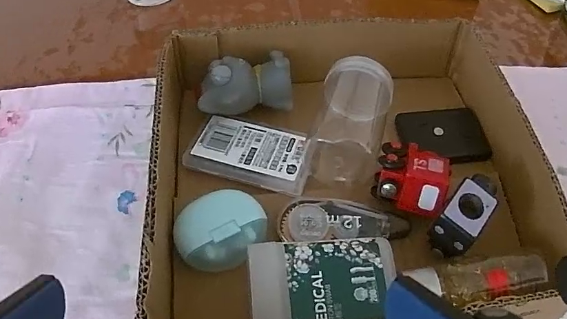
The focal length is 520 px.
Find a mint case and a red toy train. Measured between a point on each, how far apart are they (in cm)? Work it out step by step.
Mint case: at (220, 230), depth ≈ 31.0 cm
Red toy train: at (413, 180), depth ≈ 30.8 cm
Difference across the image ≈ 12.5 cm
Depth difference = 31.0 − 30.8 = 0.2 cm
Distance = √(difference across the image² + depth difference²) = √(12.5² + 0.2²) = 12.5 cm
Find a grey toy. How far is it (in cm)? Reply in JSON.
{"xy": [245, 86], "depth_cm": 37.0}
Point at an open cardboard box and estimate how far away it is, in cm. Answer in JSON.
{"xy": [156, 180], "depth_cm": 30.1}
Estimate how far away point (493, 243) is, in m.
0.316
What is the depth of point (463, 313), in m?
0.101
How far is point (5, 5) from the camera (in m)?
0.566
